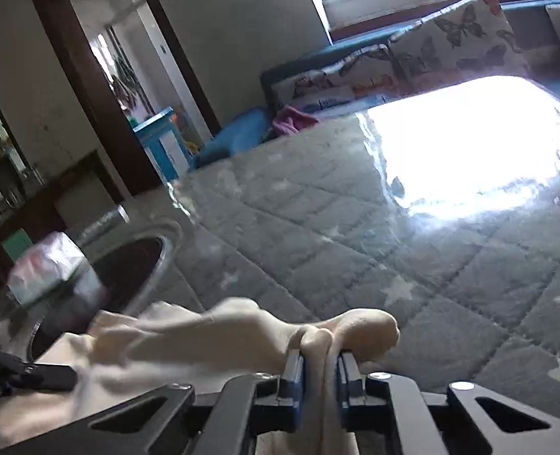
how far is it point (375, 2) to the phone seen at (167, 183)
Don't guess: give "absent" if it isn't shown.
absent
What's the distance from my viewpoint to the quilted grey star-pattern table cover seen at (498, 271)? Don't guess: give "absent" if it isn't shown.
210 mm
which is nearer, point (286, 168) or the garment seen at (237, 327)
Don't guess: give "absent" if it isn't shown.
the garment seen at (237, 327)
